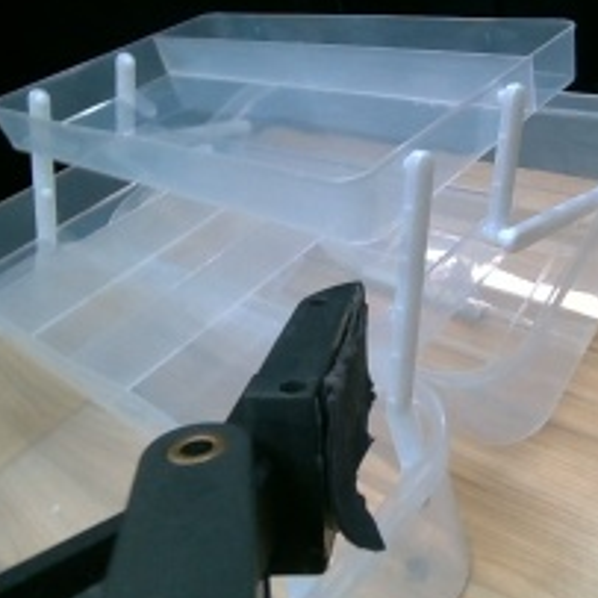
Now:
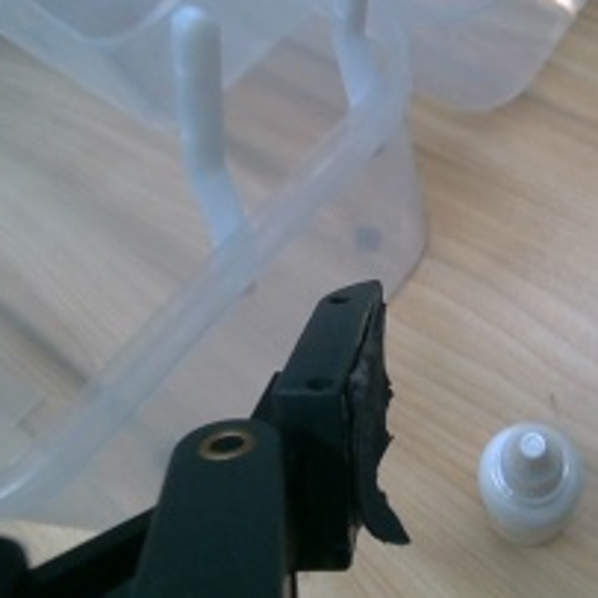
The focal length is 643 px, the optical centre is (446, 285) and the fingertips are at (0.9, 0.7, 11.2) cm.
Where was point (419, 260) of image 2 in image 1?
[465, 588]
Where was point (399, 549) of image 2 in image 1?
out of view
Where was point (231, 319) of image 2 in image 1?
out of view
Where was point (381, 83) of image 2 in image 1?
[427, 448]
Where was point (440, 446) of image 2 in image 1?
out of view
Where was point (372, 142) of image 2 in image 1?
[421, 496]
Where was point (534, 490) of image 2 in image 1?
out of view
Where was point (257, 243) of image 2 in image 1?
[329, 597]
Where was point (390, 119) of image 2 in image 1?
[435, 474]
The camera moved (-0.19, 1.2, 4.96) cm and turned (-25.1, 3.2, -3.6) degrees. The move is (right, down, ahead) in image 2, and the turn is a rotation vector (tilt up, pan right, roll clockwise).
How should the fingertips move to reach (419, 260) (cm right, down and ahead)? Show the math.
Match in image 1: (465, 588)
Lens distortion: small, but the point shifts too little to triangulate reliably
Depth by eye ≈ 27.8 cm
Right of the camera = (x − centre x) × depth ÷ focal length = (419 − 446) × 27.8 ÷ 643 = -1.2 cm
Down from the camera = (y − centre y) × depth ÷ focal length = (260 − 285) × 27.8 ÷ 643 = -1.1 cm
From the fingertips = (right, down, depth) − fingertips = (-1.2, -1.1, 27.8) − (0.9, 0.7, 11.2) = (-2.1, -1.8, 16.6) cm
If I closed now, would that point be between the fingertips? no
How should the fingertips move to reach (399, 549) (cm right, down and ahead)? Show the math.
Match in image 1: out of view, so can't triangulate
Depth by eye ≈ 22.4 cm
Right of the camera = (x − centre x) × depth ÷ focal length = (399 − 446) × 22.4 ÷ 643 = -1.6 cm
Down from the camera = (y − centre y) × depth ÷ focal length = (549 − 285) × 22.4 ÷ 643 = 9.2 cm
From the fingertips = (right, down, depth) − fingertips = (-1.6, 9.2, 22.4) − (0.9, 0.7, 11.2) = (-2.5, 8.5, 11.2) cm
If I closed now, would that point be between the fingertips? no
